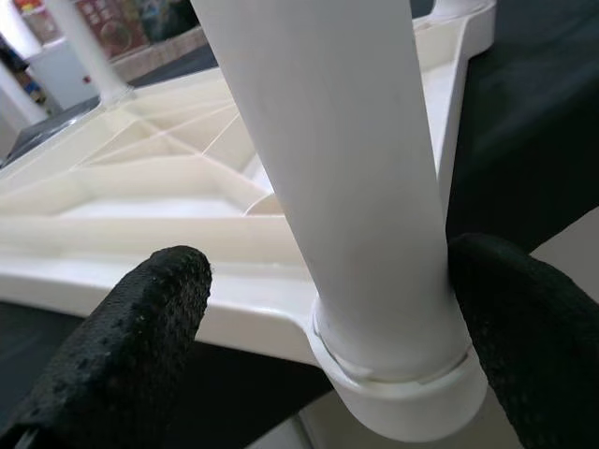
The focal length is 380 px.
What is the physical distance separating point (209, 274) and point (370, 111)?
60mm

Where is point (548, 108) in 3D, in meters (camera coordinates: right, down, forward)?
(0.162, -0.075, 0.252)

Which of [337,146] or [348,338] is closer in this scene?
[337,146]

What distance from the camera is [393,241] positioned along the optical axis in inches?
2.96

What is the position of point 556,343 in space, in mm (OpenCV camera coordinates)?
(41, 20, 63)

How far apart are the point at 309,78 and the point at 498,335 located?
61 millimetres

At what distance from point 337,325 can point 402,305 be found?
0.058ft

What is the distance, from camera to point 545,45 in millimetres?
326

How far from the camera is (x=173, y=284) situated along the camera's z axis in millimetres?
78

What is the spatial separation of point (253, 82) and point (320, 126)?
1.3cm

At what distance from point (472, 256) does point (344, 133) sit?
41 mm

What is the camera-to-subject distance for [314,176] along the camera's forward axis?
0.225 ft

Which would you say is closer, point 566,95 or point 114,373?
point 114,373

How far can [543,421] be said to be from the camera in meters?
0.07

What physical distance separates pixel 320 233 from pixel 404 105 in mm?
28

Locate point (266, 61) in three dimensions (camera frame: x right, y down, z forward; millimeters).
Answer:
(-6, -26, 61)

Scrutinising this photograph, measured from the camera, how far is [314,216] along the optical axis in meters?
0.07

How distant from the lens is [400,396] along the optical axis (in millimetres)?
89

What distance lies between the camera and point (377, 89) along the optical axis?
6.2 centimetres

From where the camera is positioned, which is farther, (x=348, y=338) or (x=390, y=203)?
(x=348, y=338)

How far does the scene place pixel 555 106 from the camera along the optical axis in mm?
252

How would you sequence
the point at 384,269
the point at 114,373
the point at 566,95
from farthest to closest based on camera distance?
the point at 566,95
the point at 384,269
the point at 114,373

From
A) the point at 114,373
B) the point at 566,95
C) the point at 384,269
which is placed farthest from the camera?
the point at 566,95
